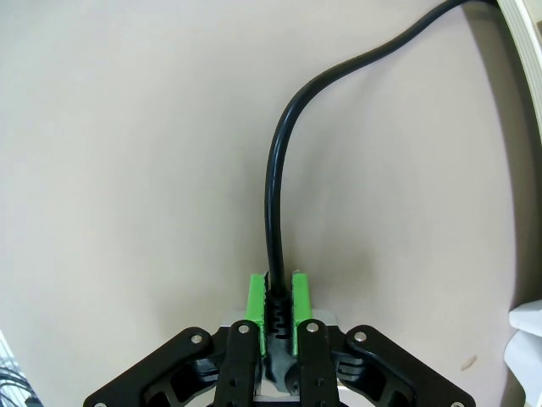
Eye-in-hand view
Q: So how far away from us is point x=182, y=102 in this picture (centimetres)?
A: 15.1cm
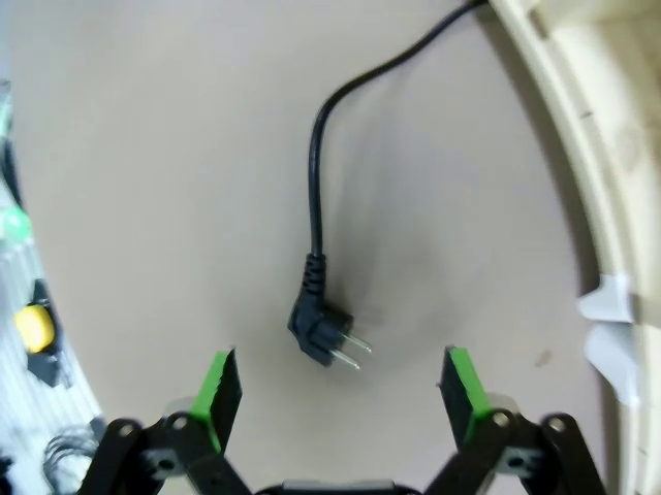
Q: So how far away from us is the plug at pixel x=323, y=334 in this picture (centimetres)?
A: 22.1cm
